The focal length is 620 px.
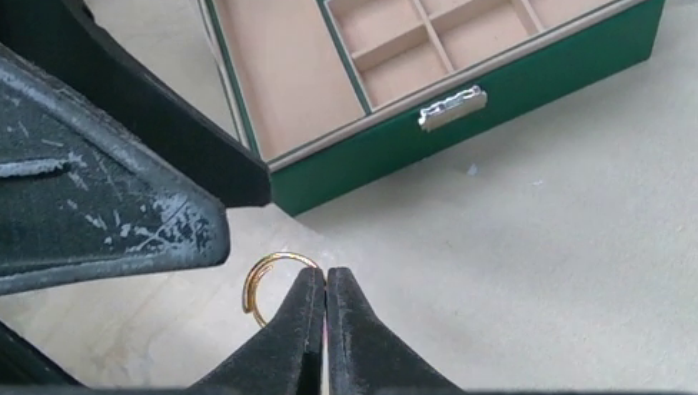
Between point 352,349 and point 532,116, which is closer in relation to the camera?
point 352,349

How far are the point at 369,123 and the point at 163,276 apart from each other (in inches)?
7.01

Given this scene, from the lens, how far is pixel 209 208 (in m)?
0.12

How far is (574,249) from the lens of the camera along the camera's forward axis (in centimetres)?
33.5

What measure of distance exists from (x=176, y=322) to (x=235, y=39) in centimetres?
18.2

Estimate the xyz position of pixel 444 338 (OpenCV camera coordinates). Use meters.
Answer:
(0.052, 0.077, 0.339)

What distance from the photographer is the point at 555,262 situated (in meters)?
0.34

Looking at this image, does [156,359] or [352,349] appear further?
[156,359]

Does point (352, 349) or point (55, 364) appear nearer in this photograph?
point (352, 349)

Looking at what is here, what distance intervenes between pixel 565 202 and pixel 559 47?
8.3 centimetres

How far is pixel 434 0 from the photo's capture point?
1.178 ft

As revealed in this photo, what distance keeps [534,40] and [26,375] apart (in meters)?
0.37

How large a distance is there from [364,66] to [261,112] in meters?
0.07

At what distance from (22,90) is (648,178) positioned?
0.31m

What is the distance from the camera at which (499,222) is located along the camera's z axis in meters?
0.35

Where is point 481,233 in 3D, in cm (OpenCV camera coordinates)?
(7.4, 2.1, 35.2)

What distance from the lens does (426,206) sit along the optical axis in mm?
367

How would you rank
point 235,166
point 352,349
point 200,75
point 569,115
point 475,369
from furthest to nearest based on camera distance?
point 200,75, point 569,115, point 475,369, point 235,166, point 352,349

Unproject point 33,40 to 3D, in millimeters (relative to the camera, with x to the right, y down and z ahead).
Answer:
(-92, -46, 180)

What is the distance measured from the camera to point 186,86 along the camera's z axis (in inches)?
17.72

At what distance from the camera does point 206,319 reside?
1.261 ft

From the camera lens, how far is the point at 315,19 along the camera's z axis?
14.90 inches

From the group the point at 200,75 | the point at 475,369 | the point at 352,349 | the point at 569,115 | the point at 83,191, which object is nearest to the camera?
the point at 352,349
